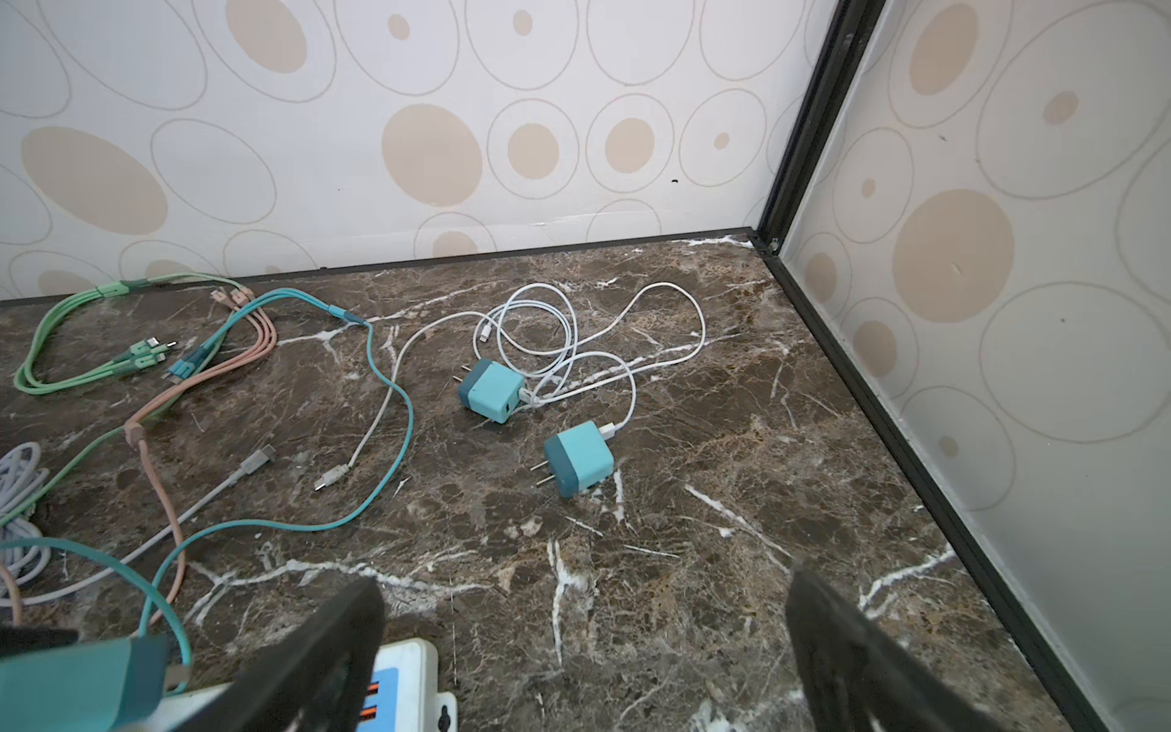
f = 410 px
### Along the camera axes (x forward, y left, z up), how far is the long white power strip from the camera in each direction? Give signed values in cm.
(22.0, 9.5, -17.3)

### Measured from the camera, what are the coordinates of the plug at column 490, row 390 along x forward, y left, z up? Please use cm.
(35.1, 8.1, -2.3)

